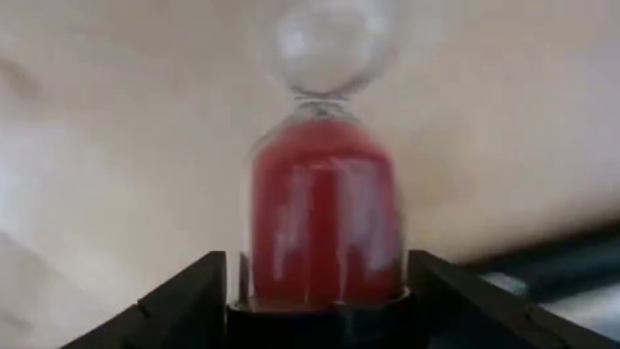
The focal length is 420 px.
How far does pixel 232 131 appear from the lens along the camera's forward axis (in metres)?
0.188

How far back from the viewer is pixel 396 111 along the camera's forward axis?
7.88 inches

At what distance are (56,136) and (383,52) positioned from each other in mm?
141

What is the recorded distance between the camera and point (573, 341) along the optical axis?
6.4cm

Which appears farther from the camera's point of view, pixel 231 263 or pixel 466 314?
pixel 231 263

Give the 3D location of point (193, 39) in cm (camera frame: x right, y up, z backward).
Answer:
(-4.4, 5.0, -15.6)

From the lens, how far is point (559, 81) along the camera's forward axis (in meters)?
0.207

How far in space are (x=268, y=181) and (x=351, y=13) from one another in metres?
0.097

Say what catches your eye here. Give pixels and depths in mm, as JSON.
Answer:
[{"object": "small hourglass", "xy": [321, 207], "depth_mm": 86}]

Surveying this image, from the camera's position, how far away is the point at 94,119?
0.170 metres

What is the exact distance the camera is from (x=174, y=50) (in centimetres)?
15.7

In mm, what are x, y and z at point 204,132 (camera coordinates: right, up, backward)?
(-47, 18, -186)

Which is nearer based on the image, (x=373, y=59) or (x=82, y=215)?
(x=373, y=59)

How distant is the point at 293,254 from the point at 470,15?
0.445 ft

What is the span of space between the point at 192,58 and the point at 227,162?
56 millimetres

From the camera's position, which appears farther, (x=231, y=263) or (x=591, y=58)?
(x=231, y=263)

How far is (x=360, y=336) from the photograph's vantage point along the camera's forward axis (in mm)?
76

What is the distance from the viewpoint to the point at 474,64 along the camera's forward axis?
19.1 cm
